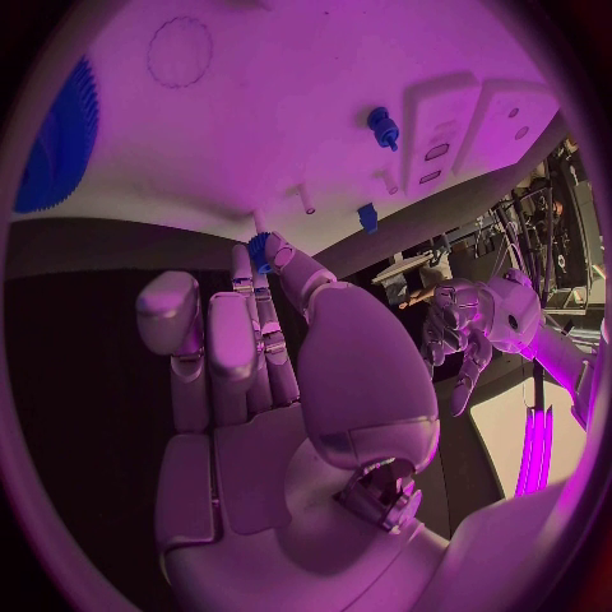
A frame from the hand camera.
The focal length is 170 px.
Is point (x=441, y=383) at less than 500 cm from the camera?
Yes
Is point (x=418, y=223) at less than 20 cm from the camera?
No
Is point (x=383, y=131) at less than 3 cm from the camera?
No
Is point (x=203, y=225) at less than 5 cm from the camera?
No
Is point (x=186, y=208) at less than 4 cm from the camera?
No
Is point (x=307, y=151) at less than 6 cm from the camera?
No
